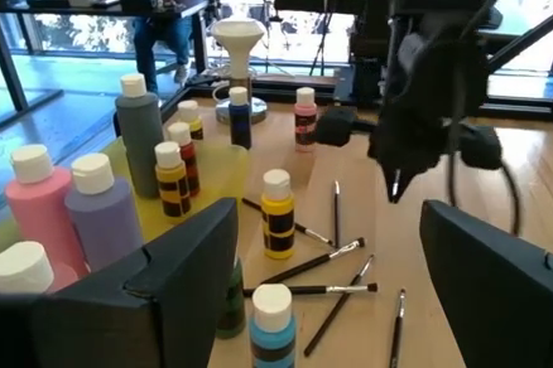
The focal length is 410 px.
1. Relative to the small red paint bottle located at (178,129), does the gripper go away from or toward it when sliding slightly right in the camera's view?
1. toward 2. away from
2
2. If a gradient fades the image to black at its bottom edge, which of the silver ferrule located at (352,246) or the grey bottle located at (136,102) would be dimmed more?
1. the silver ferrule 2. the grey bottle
1
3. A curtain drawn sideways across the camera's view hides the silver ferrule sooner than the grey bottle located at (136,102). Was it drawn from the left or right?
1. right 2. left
1
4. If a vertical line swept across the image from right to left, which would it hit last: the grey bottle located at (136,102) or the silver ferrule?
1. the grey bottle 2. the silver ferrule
1
